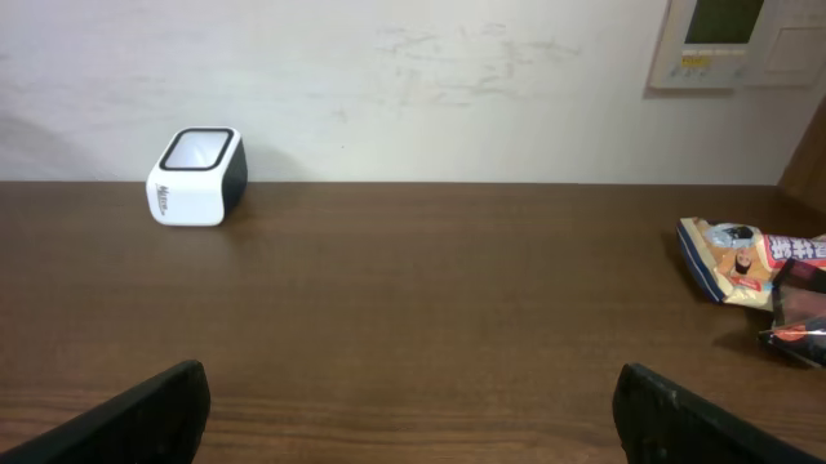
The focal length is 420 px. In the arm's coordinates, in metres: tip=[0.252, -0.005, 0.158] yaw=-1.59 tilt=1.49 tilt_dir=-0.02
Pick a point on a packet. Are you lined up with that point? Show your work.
Packet: pixel (736, 257)
Spot straight below the gripper: below the picture
Offset right in the picture ≈ 0.310 m
Offset up in the picture ≈ 0.269 m
Picture right, in the arm's axes = (cos(yaw), sin(yaw)) = (cos(-1.59), sin(-1.59)) = (-0.019, -1.000)
Picture up, in the arm's axes = (-sin(yaw), cos(yaw)) = (1.000, -0.019)
Move = offset right * picture right + offset up * picture up = 0.310 * (-0.019, -1.000) + 0.269 * (1.000, -0.019) = (0.263, -0.315) m
Target = tip + move = (0.252, -0.005) + (0.263, -0.315) = (0.515, -0.320) m
Length of the move = sqrt(0.263^2 + (-0.315)^2) = 0.410 m
Lined up (within 0.02 m)? 0.410 >= 0.02, so no
